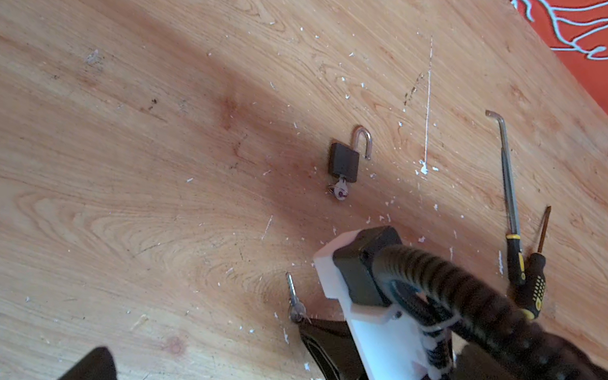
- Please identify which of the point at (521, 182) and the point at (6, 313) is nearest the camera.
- the point at (6, 313)
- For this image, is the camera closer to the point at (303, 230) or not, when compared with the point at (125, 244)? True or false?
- false
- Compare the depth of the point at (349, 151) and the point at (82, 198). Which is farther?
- the point at (349, 151)
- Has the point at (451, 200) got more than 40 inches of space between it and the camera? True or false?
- false
